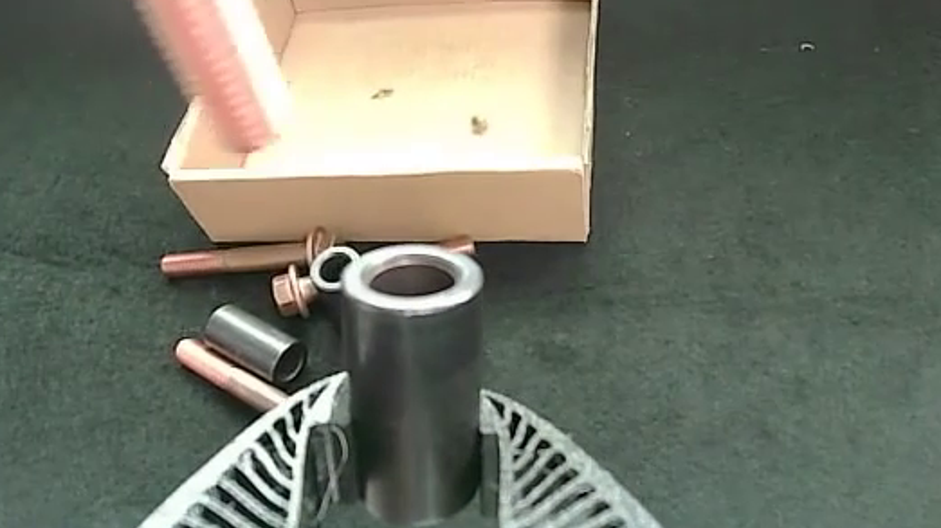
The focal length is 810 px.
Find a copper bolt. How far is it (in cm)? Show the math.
Location: (265, 256)
Edge pixels: (163, 272), (333, 242)
Size in pixels = √((333 - 163)² + (272 - 242)²) = 173 px
True size ≈ 7.0 cm
Distance from the camera = focal length · true size / size in pixels = 810 · 7.0 / 173 = 32.8 cm
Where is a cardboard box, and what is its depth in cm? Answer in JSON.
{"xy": [433, 40], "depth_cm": 38.5}
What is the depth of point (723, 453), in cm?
25.0
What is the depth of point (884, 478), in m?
0.238
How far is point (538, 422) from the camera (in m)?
0.122
